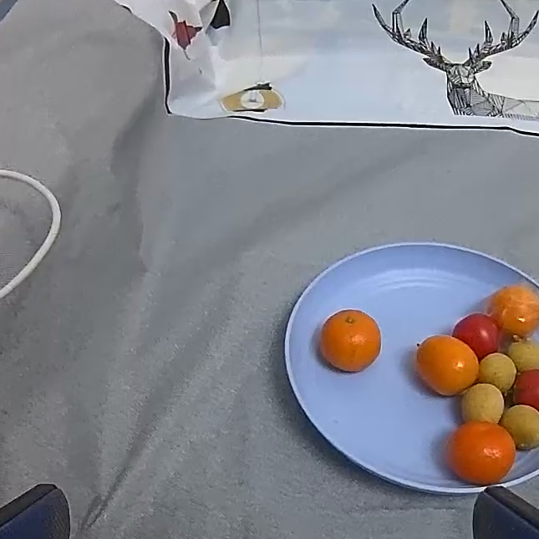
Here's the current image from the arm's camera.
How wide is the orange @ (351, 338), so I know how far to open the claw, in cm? 3.8cm
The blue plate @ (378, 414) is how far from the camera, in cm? 36.9cm
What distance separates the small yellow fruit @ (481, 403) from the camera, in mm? 349mm
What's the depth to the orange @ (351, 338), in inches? 14.8in
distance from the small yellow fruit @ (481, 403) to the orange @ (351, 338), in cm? 8.8cm
